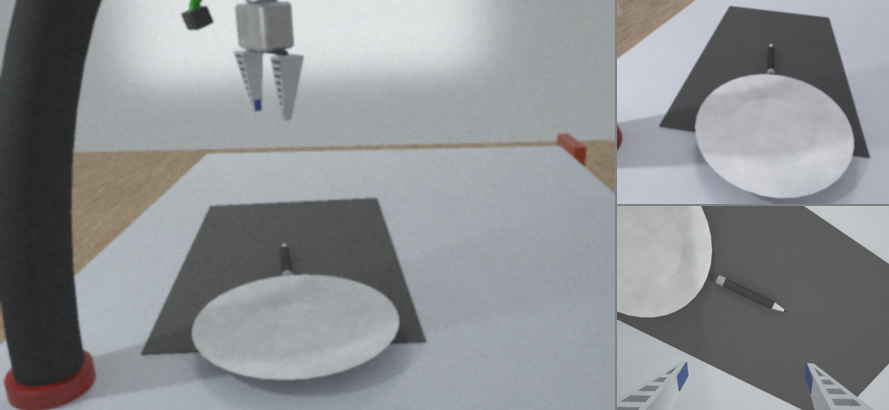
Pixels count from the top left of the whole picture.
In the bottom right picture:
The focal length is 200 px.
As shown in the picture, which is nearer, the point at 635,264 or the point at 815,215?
the point at 815,215

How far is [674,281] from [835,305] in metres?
0.28

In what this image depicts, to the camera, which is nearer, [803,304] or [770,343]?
[803,304]

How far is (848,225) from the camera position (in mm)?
322

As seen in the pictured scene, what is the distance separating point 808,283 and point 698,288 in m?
0.19

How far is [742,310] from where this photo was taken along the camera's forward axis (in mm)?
370

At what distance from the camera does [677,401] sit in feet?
1.45

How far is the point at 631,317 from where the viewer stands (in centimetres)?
37.9

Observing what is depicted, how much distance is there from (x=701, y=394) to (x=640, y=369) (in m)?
0.14

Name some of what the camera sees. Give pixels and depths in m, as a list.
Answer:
- marker (748,293): 0.344 m
- plate (657,256): 0.339 m

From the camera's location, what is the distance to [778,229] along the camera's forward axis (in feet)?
1.06

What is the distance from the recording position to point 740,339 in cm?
38.9

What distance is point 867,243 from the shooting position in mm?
330

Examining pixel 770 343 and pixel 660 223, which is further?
pixel 770 343

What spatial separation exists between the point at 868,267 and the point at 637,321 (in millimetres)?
422

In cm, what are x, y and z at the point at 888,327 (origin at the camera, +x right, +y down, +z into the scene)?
(25.1, 3.6, 37.3)

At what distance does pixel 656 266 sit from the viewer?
1.129 feet

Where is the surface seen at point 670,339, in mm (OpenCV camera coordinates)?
(-158, 60, 392)
